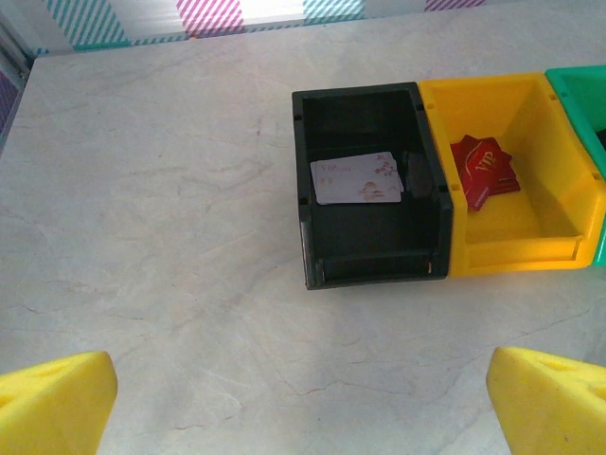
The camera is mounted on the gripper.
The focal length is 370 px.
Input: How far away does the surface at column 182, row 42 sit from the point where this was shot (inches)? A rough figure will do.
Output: 21 inches.
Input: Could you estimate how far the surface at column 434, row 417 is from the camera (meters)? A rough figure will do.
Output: I'd estimate 0.29 meters.
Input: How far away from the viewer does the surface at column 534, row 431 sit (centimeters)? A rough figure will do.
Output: Somewhere near 8 centimeters.
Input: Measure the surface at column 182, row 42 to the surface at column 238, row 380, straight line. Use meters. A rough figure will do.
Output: Approximately 0.46 meters.
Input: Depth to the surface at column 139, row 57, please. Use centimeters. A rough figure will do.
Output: It's roughly 52 centimeters from the lens.
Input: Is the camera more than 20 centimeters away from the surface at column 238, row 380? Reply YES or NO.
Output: YES
